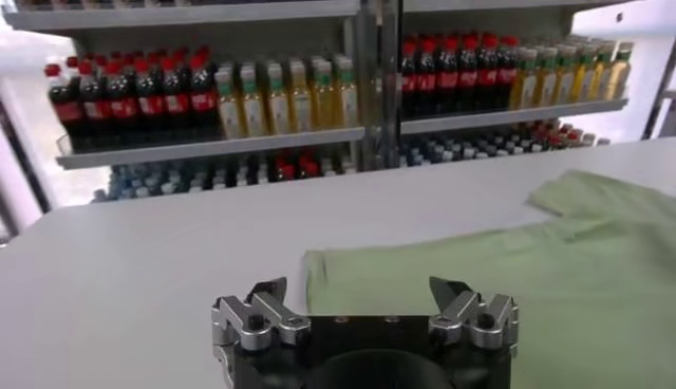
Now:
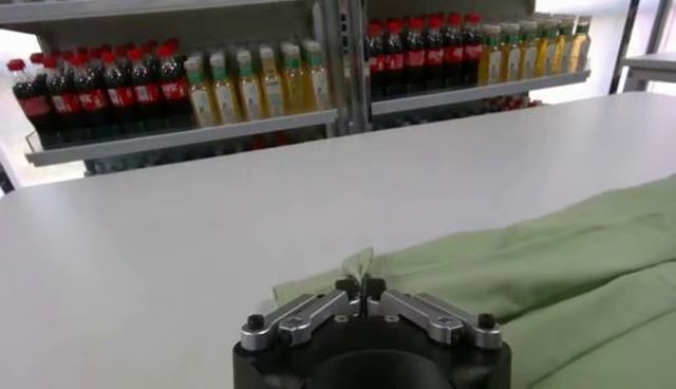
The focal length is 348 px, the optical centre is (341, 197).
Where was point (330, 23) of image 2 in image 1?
[360, 38]
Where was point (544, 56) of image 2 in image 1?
[581, 82]
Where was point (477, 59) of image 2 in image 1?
[511, 83]
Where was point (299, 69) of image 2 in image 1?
[329, 85]
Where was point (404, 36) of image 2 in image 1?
[436, 56]
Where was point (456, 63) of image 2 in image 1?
[489, 86]
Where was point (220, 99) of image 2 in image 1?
[248, 112]
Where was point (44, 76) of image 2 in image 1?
[78, 81]
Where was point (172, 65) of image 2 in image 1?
[203, 75]
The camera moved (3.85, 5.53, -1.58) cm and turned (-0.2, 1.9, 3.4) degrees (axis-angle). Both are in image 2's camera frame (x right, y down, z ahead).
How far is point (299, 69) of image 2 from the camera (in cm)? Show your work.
In image 1: (329, 85)
Lens distortion: small
With the camera's turn undone = (329, 85) rotated by (0.2, -1.9, -3.4) degrees = (311, 85)
Shift in y = 85 - 69 = 16 px
Pixels from centre = 85 - 197 = -112 px
Depth = (focal length * move down - pixels from centre * move ahead) / shift = (348 * 5.53 - (-112) * (-1.58)) / 16 = (1924.44 - 176.96) / 16 = 1747.48 / 16 = 109.2 cm
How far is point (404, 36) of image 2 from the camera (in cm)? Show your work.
In image 1: (436, 56)
Lens distortion: small
With the camera's turn undone = (436, 56) rotated by (0.2, -1.9, -3.4) degrees = (415, 51)
Shift in y = 51 - 36 = 15 px
Pixels from centre = 51 - 197 = -146 px
Depth = (focal length * move down - pixels from centre * move ahead) / shift = (348 * 5.53 - (-146) * (-1.58)) / 15 = (1924.44 - 230.68) / 15 = 1693.76 / 15 = 112.9 cm
